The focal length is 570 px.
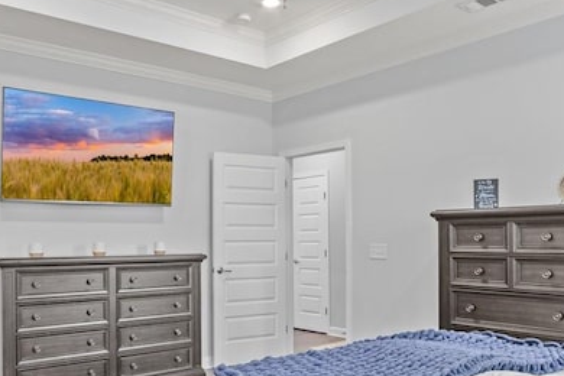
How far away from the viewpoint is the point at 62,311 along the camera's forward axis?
3783 millimetres

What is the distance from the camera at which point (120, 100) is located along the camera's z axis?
4724 millimetres

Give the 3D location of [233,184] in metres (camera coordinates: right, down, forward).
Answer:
(-0.44, -0.03, 5.20)

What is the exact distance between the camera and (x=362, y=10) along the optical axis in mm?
4258

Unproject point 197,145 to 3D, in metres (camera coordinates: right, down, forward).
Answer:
(-0.77, -0.38, 5.20)

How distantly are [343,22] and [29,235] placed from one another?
9.24 feet

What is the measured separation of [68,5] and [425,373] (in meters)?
3.38

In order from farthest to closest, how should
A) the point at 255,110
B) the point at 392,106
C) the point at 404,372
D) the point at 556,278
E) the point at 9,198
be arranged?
the point at 255,110
the point at 392,106
the point at 9,198
the point at 556,278
the point at 404,372

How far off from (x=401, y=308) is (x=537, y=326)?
1.43 metres

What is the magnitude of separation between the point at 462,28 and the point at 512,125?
2.59 ft

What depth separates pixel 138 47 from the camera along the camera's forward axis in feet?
14.4

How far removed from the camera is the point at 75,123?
4.34 m

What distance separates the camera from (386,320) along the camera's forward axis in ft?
15.1

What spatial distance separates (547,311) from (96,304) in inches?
112

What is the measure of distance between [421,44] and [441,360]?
327cm

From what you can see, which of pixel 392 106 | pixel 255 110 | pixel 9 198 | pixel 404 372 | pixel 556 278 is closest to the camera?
pixel 404 372

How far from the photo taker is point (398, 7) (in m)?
4.03

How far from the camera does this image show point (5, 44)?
411cm

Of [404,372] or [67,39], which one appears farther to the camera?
[67,39]

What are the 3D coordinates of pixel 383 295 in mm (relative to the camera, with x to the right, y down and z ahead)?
(814, 870, 4637)

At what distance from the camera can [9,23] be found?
387cm

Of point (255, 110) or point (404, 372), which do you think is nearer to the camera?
point (404, 372)
